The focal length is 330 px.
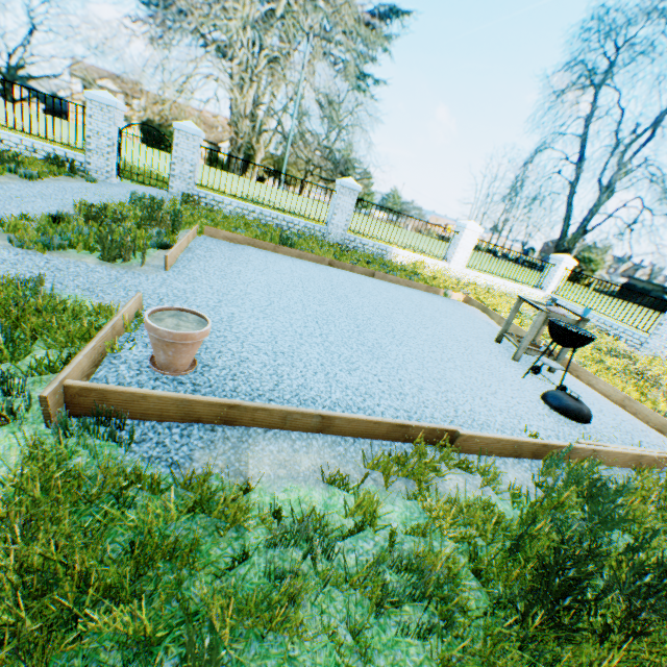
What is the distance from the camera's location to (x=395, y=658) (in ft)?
5.26

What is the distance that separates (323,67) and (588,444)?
6730 centimetres

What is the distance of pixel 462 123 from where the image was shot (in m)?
56.8

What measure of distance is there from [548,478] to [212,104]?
223 feet

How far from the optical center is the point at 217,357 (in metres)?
3.16

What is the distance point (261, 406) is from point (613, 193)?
71611 mm

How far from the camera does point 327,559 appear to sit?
1.93 meters

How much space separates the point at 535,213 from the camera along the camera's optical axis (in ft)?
193

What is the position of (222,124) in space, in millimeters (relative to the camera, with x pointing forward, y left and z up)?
(56250, 18721, 35244)

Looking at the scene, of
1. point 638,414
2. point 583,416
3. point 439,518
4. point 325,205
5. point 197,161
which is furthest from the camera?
point 325,205

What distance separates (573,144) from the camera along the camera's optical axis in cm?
5291

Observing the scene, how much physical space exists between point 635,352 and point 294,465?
14562 mm

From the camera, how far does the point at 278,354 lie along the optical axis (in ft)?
11.6

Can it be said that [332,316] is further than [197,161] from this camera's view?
No

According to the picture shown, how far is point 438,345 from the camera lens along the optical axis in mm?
5406

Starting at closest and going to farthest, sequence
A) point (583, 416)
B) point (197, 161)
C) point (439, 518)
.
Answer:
point (439, 518)
point (583, 416)
point (197, 161)

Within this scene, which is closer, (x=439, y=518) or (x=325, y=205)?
(x=439, y=518)

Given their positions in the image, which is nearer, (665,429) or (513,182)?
(665,429)

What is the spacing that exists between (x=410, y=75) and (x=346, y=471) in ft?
224

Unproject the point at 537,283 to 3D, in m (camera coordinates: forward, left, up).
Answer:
(16.28, -9.95, 2.42)

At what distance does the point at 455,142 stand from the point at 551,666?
69891mm

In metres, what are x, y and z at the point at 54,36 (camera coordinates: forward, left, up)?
(44.19, 36.94, 39.29)

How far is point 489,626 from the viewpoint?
5.90ft
